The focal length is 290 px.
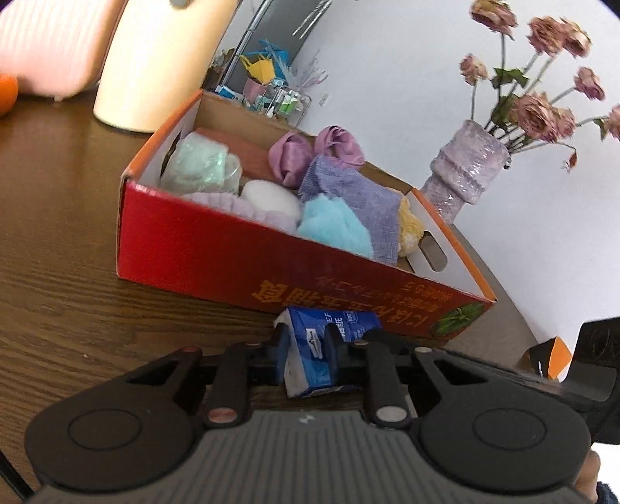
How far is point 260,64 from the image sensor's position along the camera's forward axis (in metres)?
2.032

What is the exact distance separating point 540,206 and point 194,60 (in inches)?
29.94

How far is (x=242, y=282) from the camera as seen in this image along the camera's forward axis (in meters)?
0.167

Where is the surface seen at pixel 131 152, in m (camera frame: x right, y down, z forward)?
(-0.183, -0.110, 0.244)

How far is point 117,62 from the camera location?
0.216 m

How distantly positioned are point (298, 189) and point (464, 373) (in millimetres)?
226

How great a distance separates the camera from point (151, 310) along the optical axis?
151 millimetres

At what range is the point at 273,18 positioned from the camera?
6.594ft

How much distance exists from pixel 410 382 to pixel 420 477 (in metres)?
0.053

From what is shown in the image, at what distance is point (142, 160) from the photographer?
0.126 metres

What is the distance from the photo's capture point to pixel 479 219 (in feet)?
2.291

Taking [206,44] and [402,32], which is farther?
[402,32]

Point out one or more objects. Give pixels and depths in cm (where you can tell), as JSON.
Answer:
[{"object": "blue tissue pack", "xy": [316, 358], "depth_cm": 15.4}, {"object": "wooden table", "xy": [58, 240]}]

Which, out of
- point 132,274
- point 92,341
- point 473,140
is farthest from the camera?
point 473,140

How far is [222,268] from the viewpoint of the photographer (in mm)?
157

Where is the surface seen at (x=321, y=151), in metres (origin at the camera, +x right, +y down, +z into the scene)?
(0.014, -0.115, 0.295)

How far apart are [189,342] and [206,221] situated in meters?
0.070

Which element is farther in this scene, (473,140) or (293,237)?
(473,140)
